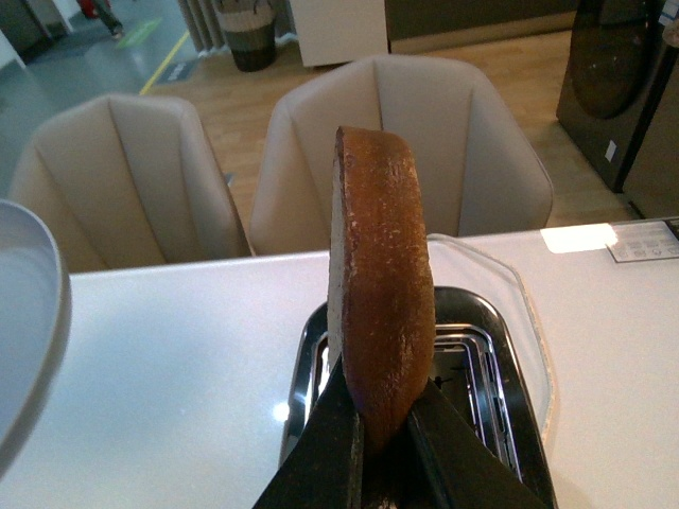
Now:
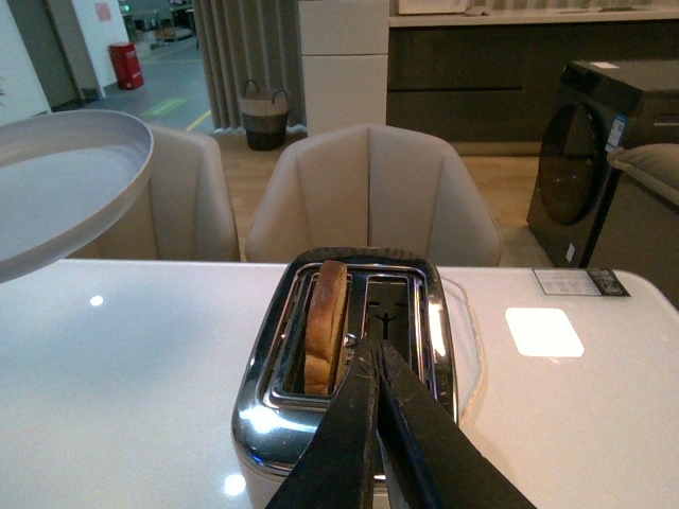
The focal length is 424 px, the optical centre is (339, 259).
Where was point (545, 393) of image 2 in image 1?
[632, 408]
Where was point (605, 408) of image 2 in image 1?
out of view
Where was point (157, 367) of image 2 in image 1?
[173, 415]
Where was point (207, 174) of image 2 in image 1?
[190, 148]
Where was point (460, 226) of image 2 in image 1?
[500, 173]
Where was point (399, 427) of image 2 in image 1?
on the gripper
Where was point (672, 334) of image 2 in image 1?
out of view
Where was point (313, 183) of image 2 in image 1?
[316, 143]
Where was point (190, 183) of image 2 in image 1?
[173, 161]
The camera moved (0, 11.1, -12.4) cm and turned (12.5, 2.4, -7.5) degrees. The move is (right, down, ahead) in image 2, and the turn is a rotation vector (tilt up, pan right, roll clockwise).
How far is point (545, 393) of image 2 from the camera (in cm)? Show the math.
Match in image 1: (632, 408)
Lens distortion: small
Without the rotation = (632, 408) rotated by (-12.5, -2.4, 7.5) degrees = (609, 557)
Disparity in y = 557 − 393 = 164 px
Pixels from centre = 557 − 259 = 298 px
Depth = (focal length × move down − pixels from centre × move ahead) ÷ disparity = (424 × 11.1 − 298 × (-12.4)) ÷ 164 = (4706.4 − (-3695.2)) ÷ 164 = 8401.6 ÷ 164 = 51.2 cm
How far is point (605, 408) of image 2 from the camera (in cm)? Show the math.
Match in image 1: out of view, so can't triangulate
Depth by eye ≈ 49.3 cm
